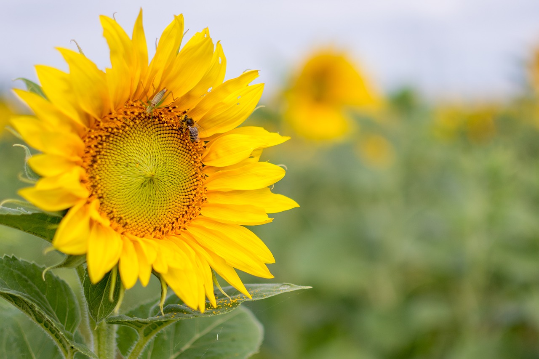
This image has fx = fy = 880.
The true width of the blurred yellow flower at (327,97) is 14 cm.
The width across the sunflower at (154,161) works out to 16 cm.
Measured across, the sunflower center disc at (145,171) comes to 7 cm.
